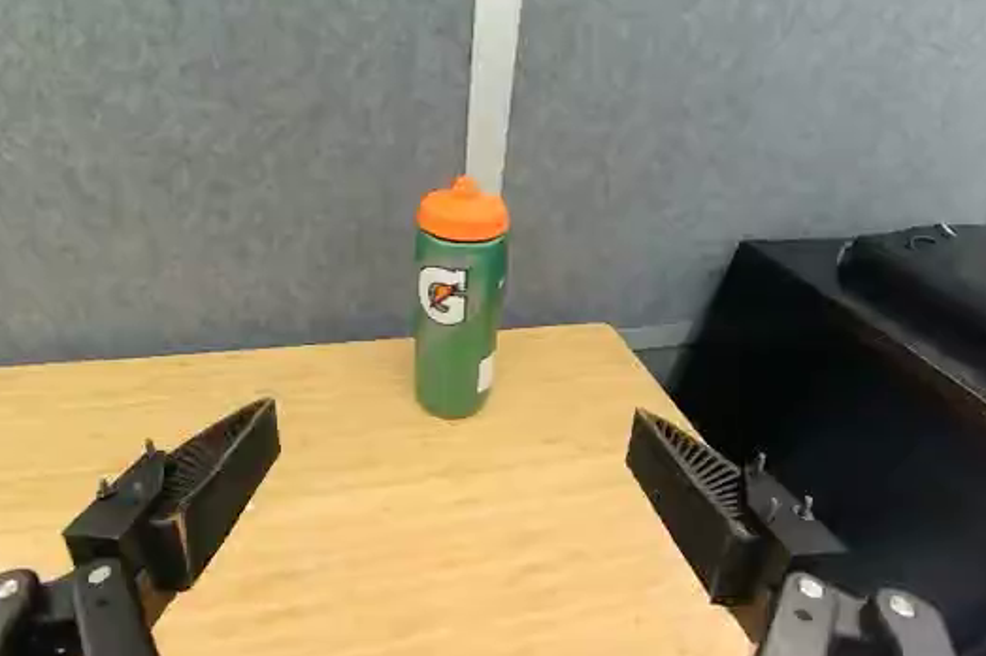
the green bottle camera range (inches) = 13.0
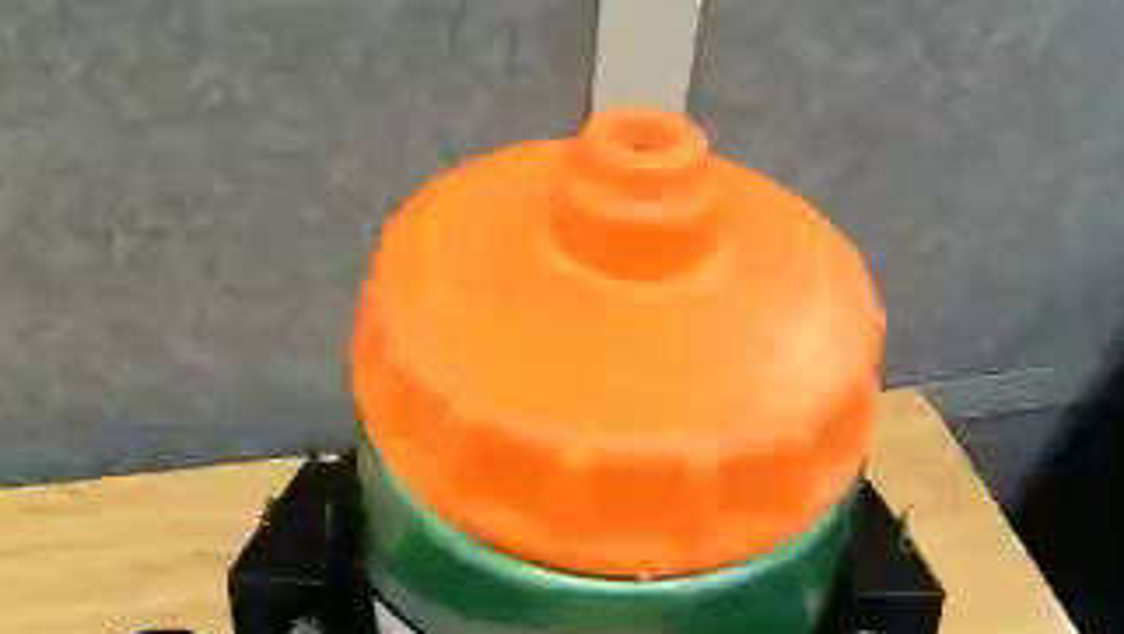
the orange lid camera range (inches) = 3.5
